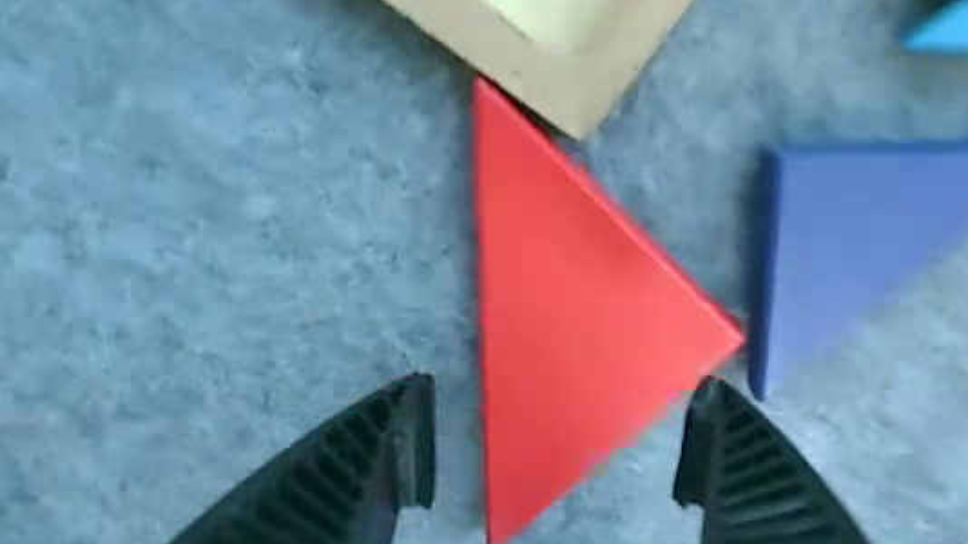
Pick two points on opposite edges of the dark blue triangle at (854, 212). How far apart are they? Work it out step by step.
Physical span ≈ 3.3 cm
Opposite edges: (800, 144), (907, 279)
Span in pixels = √((907 - 800)² + (279 - 144)²) = 172 px
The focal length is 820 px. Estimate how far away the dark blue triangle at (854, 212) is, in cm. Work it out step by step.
Depth = focal length · physical span / span in pixels = 820 · 3.3 / 172 = 15.7 cm
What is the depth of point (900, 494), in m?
0.172
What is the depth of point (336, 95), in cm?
15.1
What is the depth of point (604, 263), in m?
0.148
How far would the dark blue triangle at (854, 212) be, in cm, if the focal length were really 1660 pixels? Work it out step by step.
Depth = focal length · physical span / span in pixels = 1660 · 3.3 / 172 = 31.8 cm
